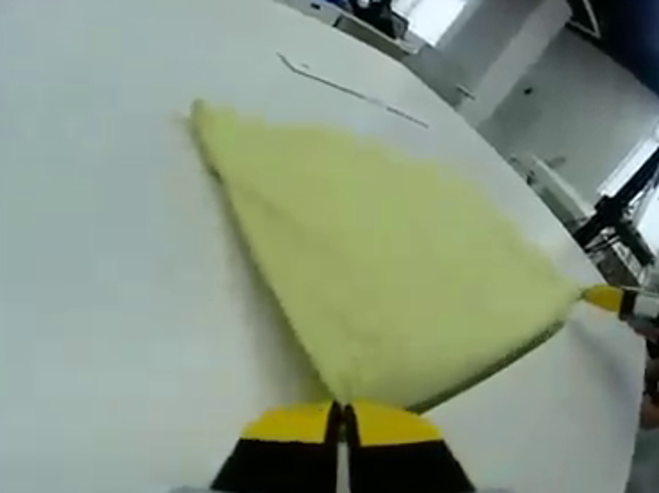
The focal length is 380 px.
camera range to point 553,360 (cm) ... 27
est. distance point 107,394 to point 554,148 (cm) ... 519
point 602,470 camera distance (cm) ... 20
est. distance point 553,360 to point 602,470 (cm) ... 11
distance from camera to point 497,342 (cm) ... 21
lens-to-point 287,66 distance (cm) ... 43
